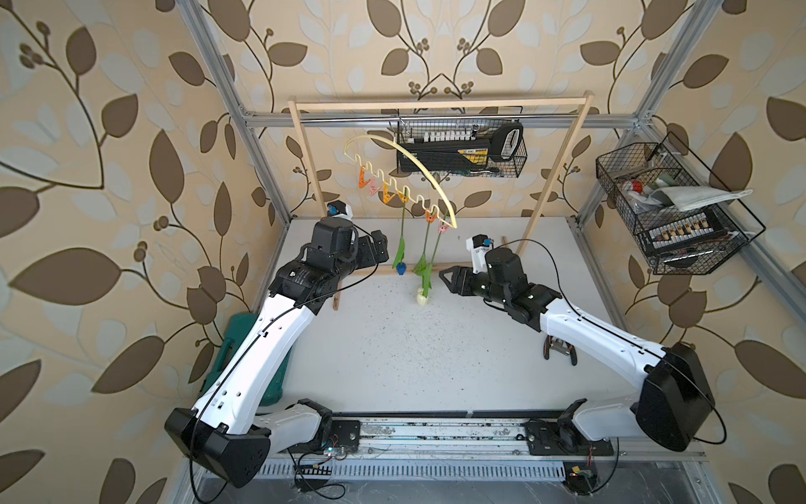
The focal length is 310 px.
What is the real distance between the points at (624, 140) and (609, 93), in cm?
17.5
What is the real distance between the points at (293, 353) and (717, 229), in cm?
107.2
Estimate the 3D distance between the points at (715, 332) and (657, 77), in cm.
67.4
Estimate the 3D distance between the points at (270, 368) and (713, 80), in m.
1.091
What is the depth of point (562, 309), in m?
0.556
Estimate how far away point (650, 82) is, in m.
0.862
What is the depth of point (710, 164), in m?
0.717
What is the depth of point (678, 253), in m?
0.728
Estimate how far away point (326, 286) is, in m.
0.489
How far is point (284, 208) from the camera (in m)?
1.218
